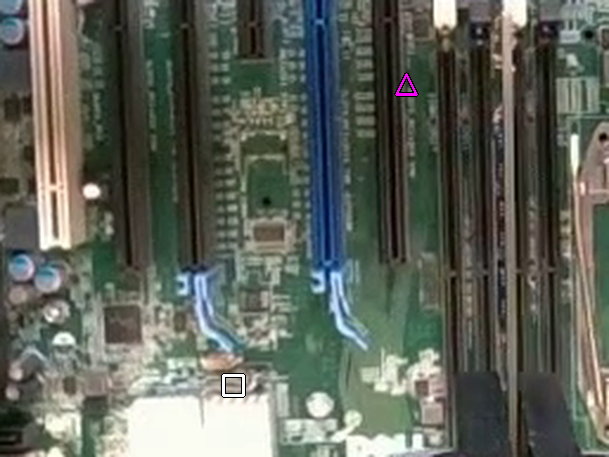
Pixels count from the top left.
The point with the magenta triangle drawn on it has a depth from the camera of twenty-eight centimetres.
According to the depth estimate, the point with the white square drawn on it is thirty centimetres from the camera.
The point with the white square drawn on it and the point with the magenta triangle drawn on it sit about eleven centimetres from each other.
